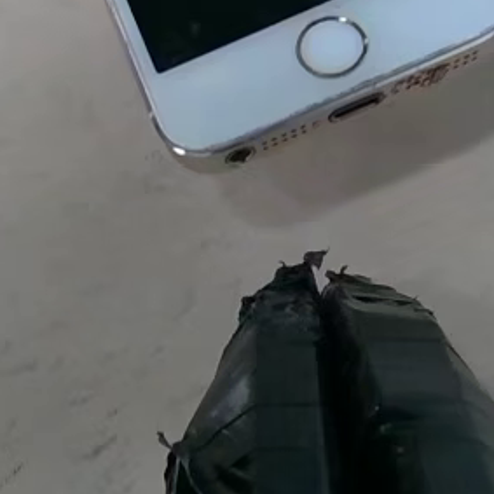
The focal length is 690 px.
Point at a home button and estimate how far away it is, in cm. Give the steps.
Position in the image: (332, 44)
Edge pixels: (297, 46), (367, 46)
Apparent size = 367 - 297 = 70 px
Actual size ≈ 1.1 cm
Depth = focal length * actual size / apparent size = 690 * 1.1 / 70 = 10.8 cm
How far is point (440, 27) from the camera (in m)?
0.105
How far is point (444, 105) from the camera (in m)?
0.119
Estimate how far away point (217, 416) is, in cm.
6.8
